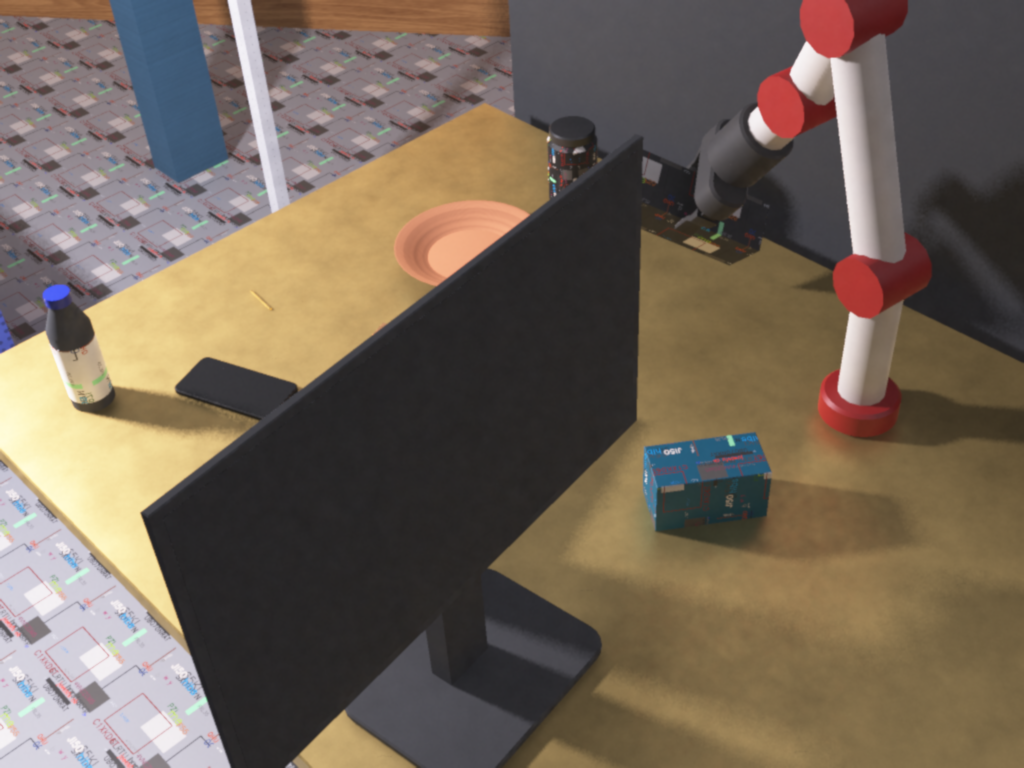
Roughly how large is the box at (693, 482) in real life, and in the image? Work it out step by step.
True size ≈ 13.7 cm
Endpoints: (643, 489), (771, 472)
Size in pixels = √((771 - 643)² + (489 - 472)²) = 129 px
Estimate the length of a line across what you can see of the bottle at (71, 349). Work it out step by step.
True size ≈ 5.2 cm
Endpoints: (54, 356), (97, 340)
Size in pixels = √((97 - 54)² + (356 - 340)²) = 46 px
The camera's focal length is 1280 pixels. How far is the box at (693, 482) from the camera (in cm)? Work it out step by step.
Depth = focal length × true size / size in pixels = 1280 × 13.7 / 129 = 135.9 cm
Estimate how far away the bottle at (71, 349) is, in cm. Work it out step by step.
Depth = focal length × true size / size in pixels = 1280 × 5.2 / 46 = 144.7 cm
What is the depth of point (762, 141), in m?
1.421
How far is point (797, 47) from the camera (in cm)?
165.0
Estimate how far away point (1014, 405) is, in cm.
148.8
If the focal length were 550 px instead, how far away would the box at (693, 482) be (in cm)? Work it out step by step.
Depth = focal length × true size / size in pixels = 550 × 13.7 / 129 = 58.4 cm
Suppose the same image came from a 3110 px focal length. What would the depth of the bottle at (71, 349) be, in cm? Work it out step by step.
Depth = focal length × true size / size in pixels = 3110 × 5.2 / 46 = 351.6 cm
